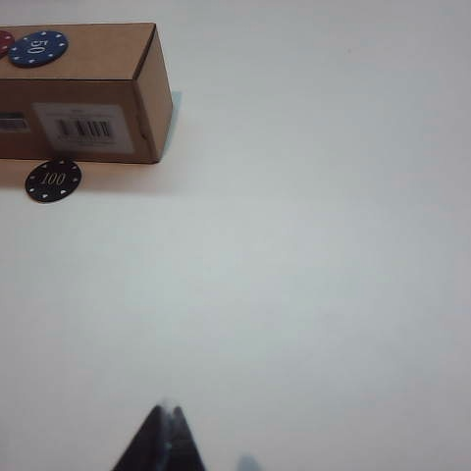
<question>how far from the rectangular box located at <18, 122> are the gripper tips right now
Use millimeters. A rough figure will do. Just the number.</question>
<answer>264</answer>
